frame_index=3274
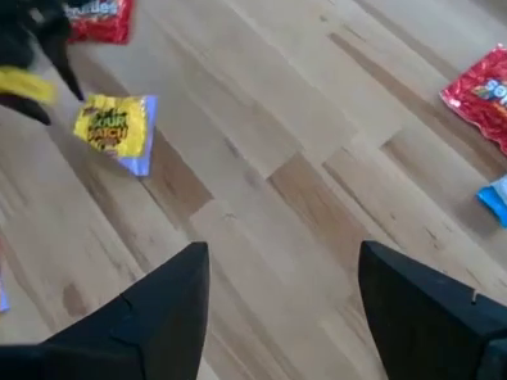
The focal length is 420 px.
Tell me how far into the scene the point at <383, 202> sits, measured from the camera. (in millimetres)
344 mm

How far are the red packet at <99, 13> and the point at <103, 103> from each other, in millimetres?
101 mm

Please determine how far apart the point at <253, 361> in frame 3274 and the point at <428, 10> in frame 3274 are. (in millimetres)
345 mm

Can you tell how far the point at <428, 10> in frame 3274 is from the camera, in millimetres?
382 mm

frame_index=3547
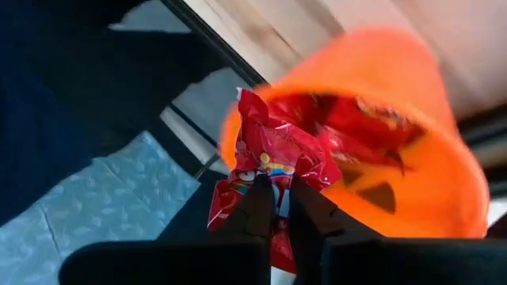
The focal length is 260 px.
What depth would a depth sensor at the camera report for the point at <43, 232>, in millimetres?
1511 mm

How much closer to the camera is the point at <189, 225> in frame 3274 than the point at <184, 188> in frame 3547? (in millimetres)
1803 mm

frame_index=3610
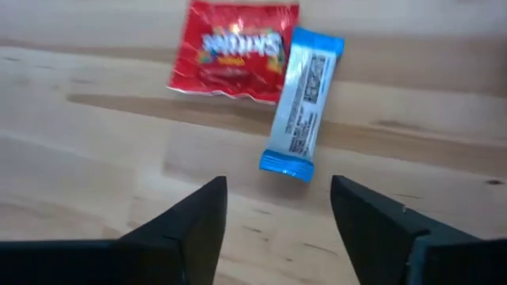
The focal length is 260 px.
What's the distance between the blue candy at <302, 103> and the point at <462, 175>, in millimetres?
100 mm

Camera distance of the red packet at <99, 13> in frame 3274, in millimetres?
427 mm

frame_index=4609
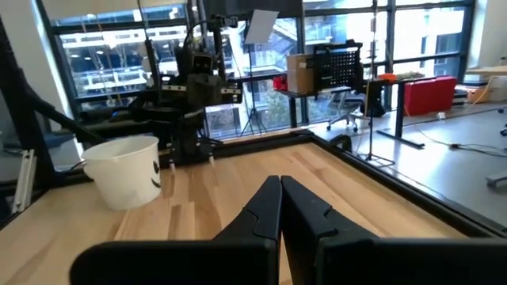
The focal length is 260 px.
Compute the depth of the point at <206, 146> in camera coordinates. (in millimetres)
744 mm

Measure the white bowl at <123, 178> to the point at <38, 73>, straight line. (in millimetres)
3348 mm

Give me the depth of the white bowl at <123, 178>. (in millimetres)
486 mm

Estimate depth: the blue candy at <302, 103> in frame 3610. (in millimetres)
157 mm

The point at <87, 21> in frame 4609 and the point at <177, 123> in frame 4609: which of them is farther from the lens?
the point at <87, 21> in frame 4609

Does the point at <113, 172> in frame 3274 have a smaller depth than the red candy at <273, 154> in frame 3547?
nope

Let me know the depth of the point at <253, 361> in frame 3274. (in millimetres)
327 mm

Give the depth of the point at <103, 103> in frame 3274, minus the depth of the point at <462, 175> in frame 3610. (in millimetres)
260 mm

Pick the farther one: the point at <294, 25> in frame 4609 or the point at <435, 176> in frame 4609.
the point at <294, 25> in frame 4609

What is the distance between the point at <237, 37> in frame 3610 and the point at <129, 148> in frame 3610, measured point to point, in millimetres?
124 mm

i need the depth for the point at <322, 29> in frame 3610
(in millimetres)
172 mm

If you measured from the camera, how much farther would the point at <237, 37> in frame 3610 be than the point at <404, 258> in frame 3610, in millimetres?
117 mm

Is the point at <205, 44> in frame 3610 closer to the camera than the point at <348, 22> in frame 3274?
yep

